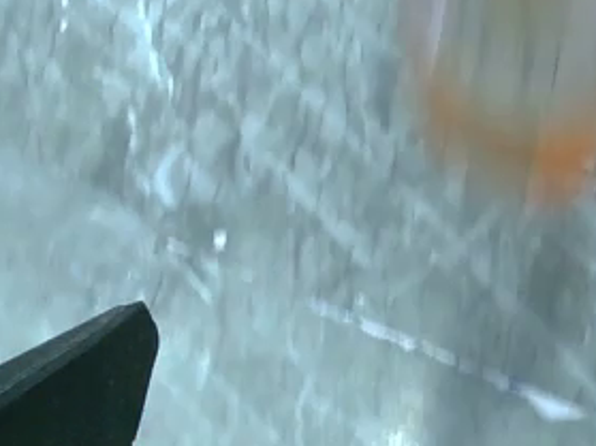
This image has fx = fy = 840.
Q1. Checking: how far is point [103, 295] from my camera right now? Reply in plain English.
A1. Looks like 344 millimetres.

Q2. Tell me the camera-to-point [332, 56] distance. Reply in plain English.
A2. It's about 332 millimetres away.

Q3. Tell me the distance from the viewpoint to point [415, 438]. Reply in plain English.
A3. Maybe 295 millimetres.

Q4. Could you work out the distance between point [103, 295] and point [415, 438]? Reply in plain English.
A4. ~136 millimetres

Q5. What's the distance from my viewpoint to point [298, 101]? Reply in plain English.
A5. Maybe 333 millimetres.

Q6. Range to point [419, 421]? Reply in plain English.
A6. Roughly 296 millimetres.

